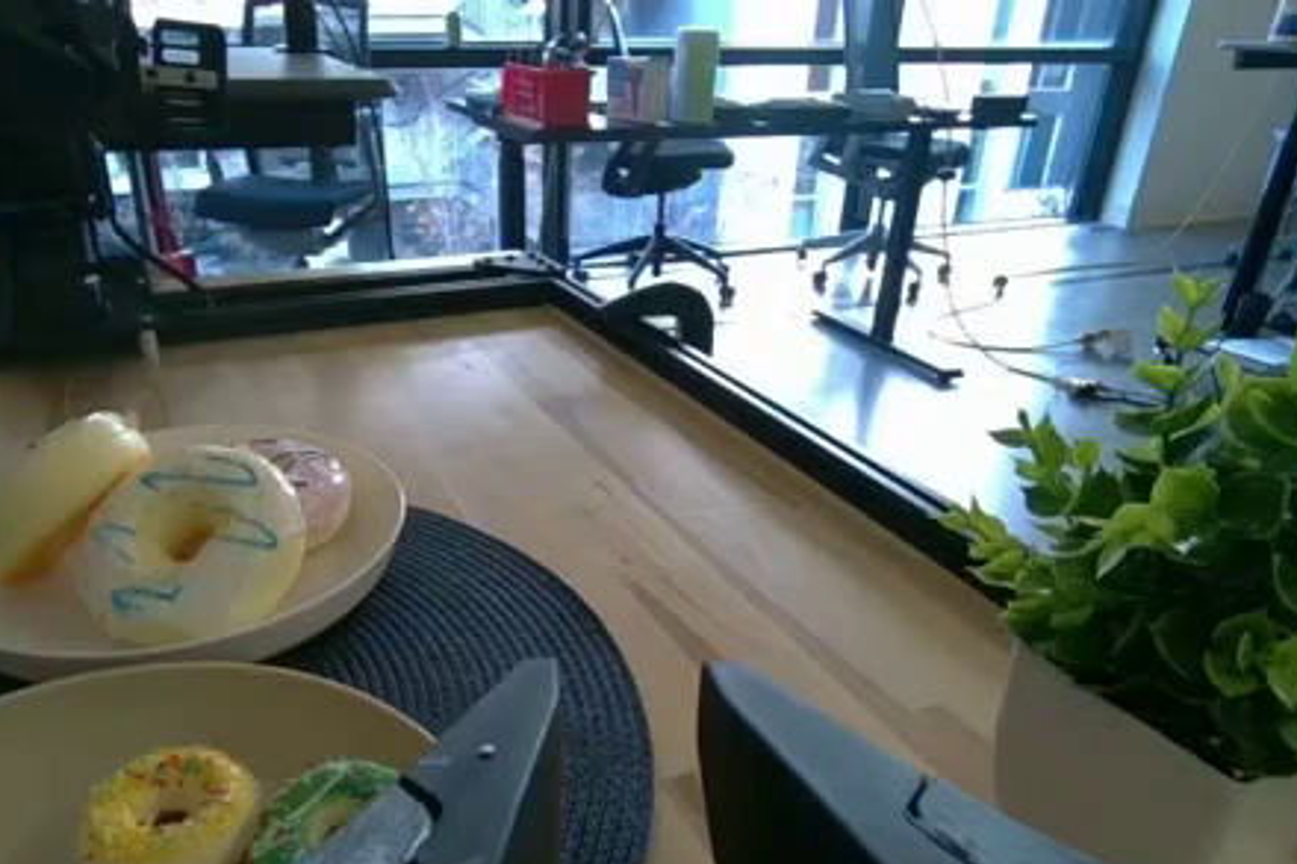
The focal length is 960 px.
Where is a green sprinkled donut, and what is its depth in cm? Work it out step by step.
Position in the image: (331, 794)
Opposite edges: (251, 856), (367, 761)
Apparent size = √((367 - 251)² + (856 - 761)²) = 150 px
Real size ≈ 3.9 cm
Depth = focal length · real size / apparent size = 960 · 3.9 / 150 = 25.0 cm
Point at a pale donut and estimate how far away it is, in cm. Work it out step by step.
Position in the image: (28, 511)
Opposite edges: (16, 464), (81, 529)
Apparent size = √((81 - 16)² + (529 - 464)²) = 92 px
Real size ≈ 3.2 cm
Depth = focal length · real size / apparent size = 960 · 3.2 / 92 = 33.4 cm
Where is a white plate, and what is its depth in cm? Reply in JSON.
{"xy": [54, 629], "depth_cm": 36.1}
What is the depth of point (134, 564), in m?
0.350
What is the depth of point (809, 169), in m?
4.207
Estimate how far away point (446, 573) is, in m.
0.415
